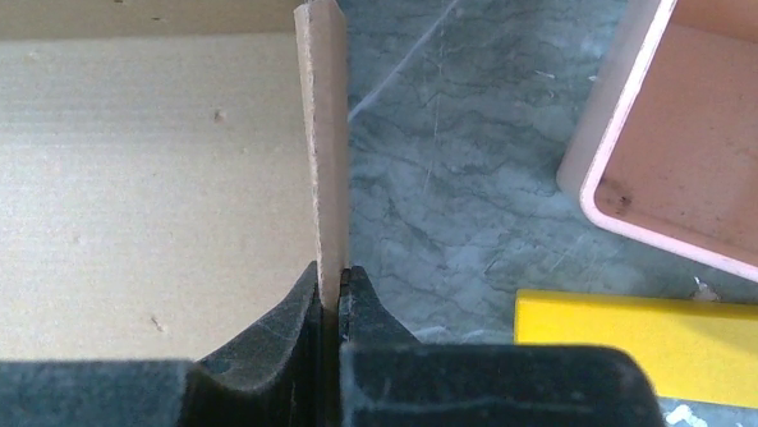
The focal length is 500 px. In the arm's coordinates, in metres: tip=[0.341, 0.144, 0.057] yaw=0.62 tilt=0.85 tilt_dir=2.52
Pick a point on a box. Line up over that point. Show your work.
Box: pixel (660, 169)
Going straight down, the gripper lands at: (392, 247)
Gap right in the image ≈ 0.090 m
Gap up in the image ≈ 0.031 m
Image right, in the arm's axes = (cos(yaw), sin(yaw)) = (cos(0.62), sin(0.62)) = (0.814, 0.581)
Image up, in the arm's axes = (-sin(yaw), cos(yaw)) = (-0.581, 0.814)
Move = gap right × image right + gap up × image up = 0.090 × (0.814, 0.581) + 0.031 × (-0.581, 0.814) = (0.055, 0.078) m
Goal = tip + move = (0.341, 0.144) + (0.055, 0.078) = (0.396, 0.222) m
Length of the move = √(0.055² + 0.078²) = 0.095 m
Already lined up (within 0.02 m)? 0.095 ≥ 0.02, so no
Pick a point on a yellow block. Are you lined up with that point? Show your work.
Yellow block: pixel (694, 348)
Going straight down, the gripper lands at: (392, 247)
Gap right in the image ≈ 0.100 m
Gap up in the image ≈ -0.023 m
Image right, in the arm's axes = (cos(yaw), sin(yaw)) = (cos(0.62), sin(0.62)) = (0.814, 0.581)
Image up, in the arm's axes = (-sin(yaw), cos(yaw)) = (-0.581, 0.814)
Move = gap right × image right + gap up × image up = 0.100 × (0.814, 0.581) + (-0.023) × (-0.581, 0.814) = (0.095, 0.039) m
Goal = tip + move = (0.341, 0.144) + (0.095, 0.039) = (0.436, 0.183) m
Length of the move = √(0.095² + 0.039²) = 0.103 m
Lined up (within 0.02 m)? 0.103 ≥ 0.02, so no
